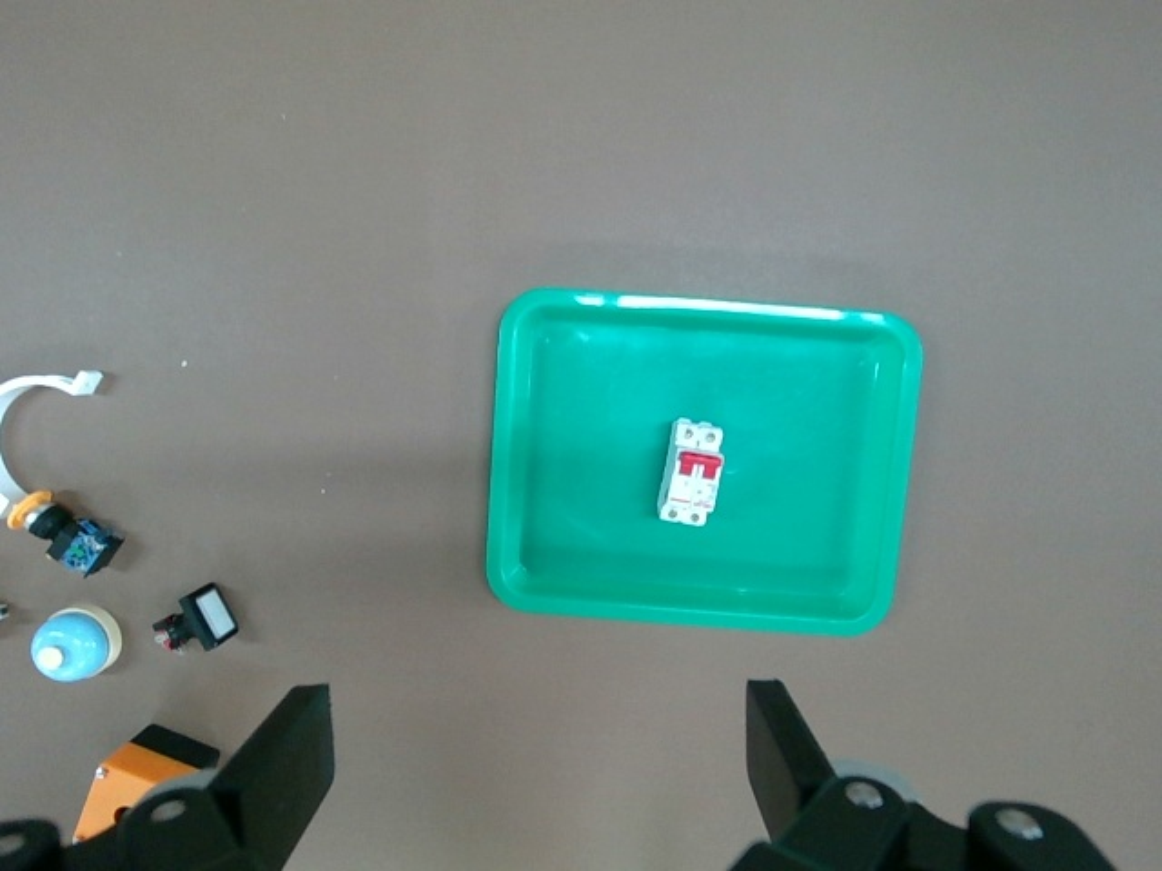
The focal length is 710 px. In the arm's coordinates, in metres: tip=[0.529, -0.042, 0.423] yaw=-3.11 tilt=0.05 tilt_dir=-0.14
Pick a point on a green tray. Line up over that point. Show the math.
Green tray: at (545, 454)
Spot straight below the gripper: (593, 454)
Offset right in the image ≈ -0.040 m
Offset up in the image ≈ 0.000 m
Image right, in the arm's axes = (cos(yaw), sin(yaw)) = (cos(-3.11), sin(-3.11)) = (-1.000, -0.032)
Image up, in the arm's axes = (-sin(yaw), cos(yaw)) = (0.032, -1.000)
Move = offset right × image right + offset up × image up = -0.040 × (-1.000, -0.032) + 0.000 × (0.032, -1.000) = (0.040, 0.001) m
New position = tip + move = (0.529, -0.042) + (0.040, 0.001) = (0.569, -0.041) m
Distance to move = √(0.040² + 0.001²) = 0.040 m
Lined up to begin with (within 0.02 m)? 0.040 ≥ 0.02, so no
